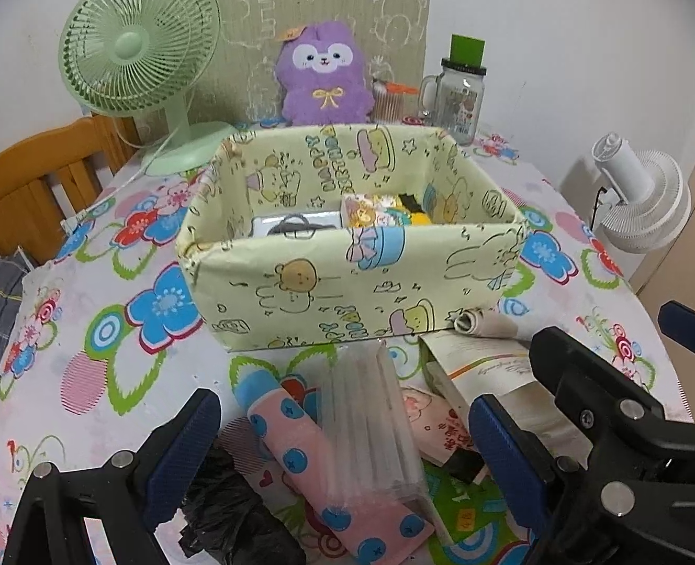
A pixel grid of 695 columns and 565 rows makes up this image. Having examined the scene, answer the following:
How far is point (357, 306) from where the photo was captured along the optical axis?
186 millimetres

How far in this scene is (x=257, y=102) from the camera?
517 mm

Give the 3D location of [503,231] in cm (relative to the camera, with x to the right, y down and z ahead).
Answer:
(8.6, -2.9, 16.1)

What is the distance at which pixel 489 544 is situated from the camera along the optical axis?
5.01 inches

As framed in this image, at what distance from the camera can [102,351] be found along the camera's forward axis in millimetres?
209

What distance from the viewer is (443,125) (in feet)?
1.50

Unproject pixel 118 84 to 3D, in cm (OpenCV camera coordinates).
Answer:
(-27.1, -24.4, 25.7)

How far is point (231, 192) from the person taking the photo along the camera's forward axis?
0.776 feet

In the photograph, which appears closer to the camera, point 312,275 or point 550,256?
point 312,275

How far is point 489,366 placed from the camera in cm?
15.6

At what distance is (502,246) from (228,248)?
145 millimetres

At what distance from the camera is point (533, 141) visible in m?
0.61

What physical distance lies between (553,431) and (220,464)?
0.17m

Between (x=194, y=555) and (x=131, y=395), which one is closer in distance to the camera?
(x=194, y=555)

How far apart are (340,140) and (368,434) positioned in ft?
0.75

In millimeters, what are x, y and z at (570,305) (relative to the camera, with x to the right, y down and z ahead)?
(212, 18, 252)

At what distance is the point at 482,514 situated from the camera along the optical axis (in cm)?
12.3

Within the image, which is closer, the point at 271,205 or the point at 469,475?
the point at 469,475

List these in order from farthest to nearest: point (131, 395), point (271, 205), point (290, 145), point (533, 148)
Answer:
point (533, 148) → point (271, 205) → point (290, 145) → point (131, 395)

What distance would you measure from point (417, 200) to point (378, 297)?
0.16 meters

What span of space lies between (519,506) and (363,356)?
0.519 ft

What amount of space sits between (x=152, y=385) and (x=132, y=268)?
0.464ft

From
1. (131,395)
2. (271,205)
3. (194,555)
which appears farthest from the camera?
(271,205)
